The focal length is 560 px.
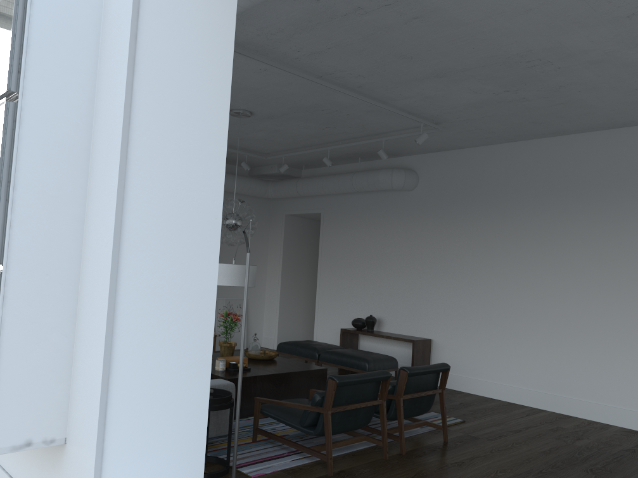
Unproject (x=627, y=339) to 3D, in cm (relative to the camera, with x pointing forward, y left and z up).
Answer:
(596, -328, -107)

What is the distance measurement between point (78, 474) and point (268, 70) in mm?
3665

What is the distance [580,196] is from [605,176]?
338 mm

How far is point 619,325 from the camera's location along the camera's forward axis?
602 cm

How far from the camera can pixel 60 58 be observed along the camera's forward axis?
2637mm

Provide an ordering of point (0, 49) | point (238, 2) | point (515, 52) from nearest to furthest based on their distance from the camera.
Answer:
point (238, 2) → point (515, 52) → point (0, 49)

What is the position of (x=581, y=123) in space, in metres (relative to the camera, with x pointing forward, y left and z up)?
(6.09, -2.85, 1.26)

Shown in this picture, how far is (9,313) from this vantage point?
249 cm

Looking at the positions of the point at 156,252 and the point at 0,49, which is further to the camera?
the point at 0,49

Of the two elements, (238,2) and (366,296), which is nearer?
(238,2)

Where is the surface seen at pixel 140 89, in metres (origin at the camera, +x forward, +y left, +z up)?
(1.68, 0.53, 0.45)

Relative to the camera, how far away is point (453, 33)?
406 cm

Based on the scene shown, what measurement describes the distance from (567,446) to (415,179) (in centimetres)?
412

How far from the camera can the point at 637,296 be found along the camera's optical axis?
5927 millimetres

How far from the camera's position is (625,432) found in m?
5.73

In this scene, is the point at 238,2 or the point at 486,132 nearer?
the point at 238,2

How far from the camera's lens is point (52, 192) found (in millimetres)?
2611

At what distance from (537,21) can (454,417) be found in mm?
3960

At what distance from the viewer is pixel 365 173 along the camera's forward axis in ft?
27.3

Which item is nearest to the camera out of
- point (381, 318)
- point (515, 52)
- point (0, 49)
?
point (515, 52)

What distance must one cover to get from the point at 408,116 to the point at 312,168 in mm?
3935

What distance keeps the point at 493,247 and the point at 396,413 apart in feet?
10.5

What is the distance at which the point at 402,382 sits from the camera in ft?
15.2
